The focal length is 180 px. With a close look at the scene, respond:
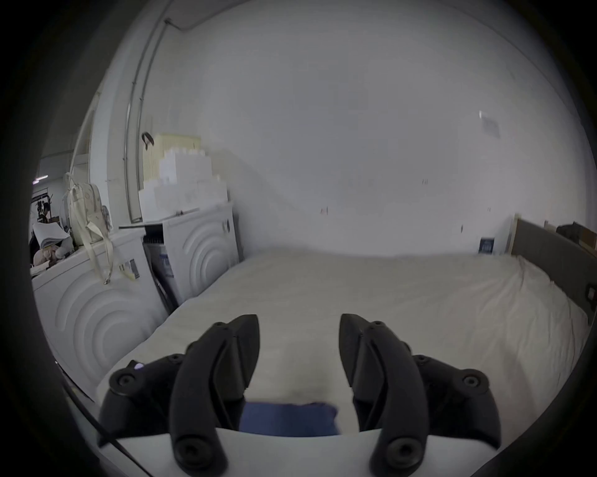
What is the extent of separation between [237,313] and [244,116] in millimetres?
1255

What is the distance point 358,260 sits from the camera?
1.07m

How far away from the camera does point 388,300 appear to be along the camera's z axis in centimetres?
62.8

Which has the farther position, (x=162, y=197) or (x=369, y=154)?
(x=369, y=154)

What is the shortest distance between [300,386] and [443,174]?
1.28 m

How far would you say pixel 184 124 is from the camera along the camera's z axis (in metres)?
1.17

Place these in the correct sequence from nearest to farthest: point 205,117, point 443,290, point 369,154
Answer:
1. point 443,290
2. point 369,154
3. point 205,117

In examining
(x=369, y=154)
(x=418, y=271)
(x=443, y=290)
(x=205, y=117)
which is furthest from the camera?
(x=205, y=117)

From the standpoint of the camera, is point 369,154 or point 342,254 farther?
point 342,254

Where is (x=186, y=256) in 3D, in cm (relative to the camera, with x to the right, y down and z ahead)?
(-53.2, 8.0, 72.7)

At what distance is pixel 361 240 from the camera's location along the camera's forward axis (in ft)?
3.54

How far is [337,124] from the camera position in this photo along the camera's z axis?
0.91 meters

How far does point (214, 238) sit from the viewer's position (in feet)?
3.04

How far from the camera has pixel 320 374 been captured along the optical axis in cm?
35.6

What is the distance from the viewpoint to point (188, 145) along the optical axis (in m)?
0.92

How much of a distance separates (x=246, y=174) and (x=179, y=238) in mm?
680

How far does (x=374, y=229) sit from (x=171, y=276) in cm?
115.0

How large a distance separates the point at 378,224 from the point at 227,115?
4.438 feet

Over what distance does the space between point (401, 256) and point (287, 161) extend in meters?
0.96

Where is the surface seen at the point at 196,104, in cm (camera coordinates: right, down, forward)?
(-91.8, -120.2, 109.1)

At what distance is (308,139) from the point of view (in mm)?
987

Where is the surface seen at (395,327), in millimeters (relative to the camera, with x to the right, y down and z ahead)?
(316, 292, 478)
